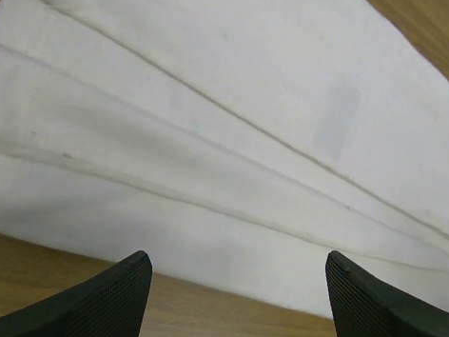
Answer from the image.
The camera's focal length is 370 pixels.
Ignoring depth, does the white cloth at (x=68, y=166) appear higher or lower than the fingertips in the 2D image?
In the 2D image, the white cloth at (x=68, y=166) appears higher than the fingertips.
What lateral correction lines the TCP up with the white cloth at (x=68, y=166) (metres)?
The sideways correction needed to align the end effector with the white cloth at (x=68, y=166) is 0.082m left.
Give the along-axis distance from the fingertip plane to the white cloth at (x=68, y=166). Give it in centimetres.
In the gripper's forward direction, the gap from the tips to the white cloth at (x=68, y=166) measures 5.1cm.
